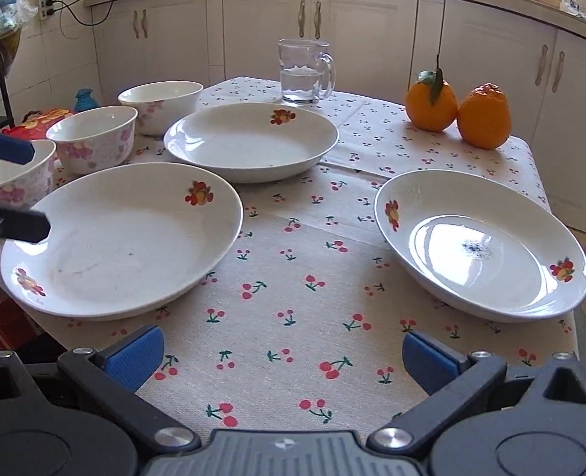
Query: What's the camera's distance to the spot at pixel (452, 42) (cm)?
Result: 99.2 cm.
Query: If I'm looking through this camera, how far away is the spot at pixel (16, 259) (cm)?
Result: 20.8 cm.
Query: farther from camera: the spot at pixel (337, 448) than the spot at pixel (174, 354)?
Result: Nope.
Query: how far is the spot at pixel (174, 354) from the spot at pixel (322, 196) in real life
[cm]
Result: 19.6 cm.
Query: Work out which of the spot at pixel (273, 14) and the spot at pixel (322, 196) is closer to the camera.
Result: The spot at pixel (322, 196).
Query: Taking depth into account, what's the distance between the spot at pixel (273, 14) and the spot at pixel (452, 42) (cm)?
Result: 63.8 cm.
Query: Estimate the distance from the camera to the spot at pixel (131, 202). [cm]
Result: 29.7 cm.
